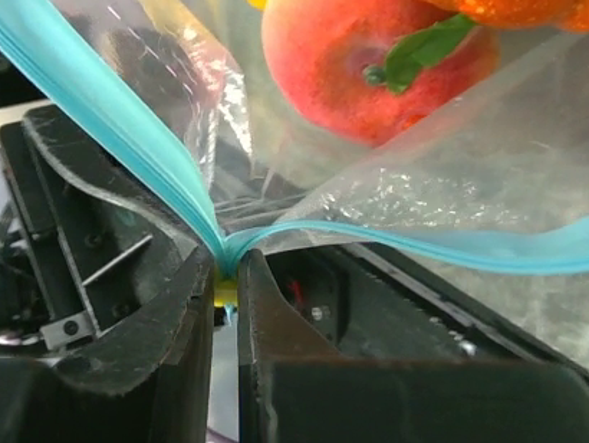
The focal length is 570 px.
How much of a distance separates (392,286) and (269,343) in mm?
284

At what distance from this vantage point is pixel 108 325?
0.696ft

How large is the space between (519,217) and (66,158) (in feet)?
0.637

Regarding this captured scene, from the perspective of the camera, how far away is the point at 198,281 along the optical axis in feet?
0.383

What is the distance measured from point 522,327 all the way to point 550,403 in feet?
0.845

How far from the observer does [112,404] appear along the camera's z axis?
44 millimetres

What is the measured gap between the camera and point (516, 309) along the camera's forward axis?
274 millimetres

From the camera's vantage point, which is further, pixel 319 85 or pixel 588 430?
pixel 319 85

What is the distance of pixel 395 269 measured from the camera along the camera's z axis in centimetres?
35.9

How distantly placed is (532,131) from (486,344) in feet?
0.373

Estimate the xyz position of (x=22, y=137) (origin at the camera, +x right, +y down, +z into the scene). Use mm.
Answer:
(-116, -36, 230)

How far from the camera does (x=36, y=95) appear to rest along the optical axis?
0.245m

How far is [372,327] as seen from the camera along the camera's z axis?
38.7cm

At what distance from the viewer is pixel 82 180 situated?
0.208 metres

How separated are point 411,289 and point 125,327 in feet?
0.899

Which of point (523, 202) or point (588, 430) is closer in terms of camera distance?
point (588, 430)

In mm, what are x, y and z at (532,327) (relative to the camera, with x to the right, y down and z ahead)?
(107, 48, 268)

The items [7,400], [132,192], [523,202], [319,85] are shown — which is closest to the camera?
[7,400]

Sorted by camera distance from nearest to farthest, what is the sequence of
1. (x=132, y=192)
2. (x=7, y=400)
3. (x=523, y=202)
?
(x=7, y=400) → (x=132, y=192) → (x=523, y=202)

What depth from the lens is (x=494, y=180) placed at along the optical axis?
256 millimetres

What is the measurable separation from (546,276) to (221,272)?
0.175m

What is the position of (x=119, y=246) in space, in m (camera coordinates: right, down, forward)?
(-0.070, 0.010, 0.221)
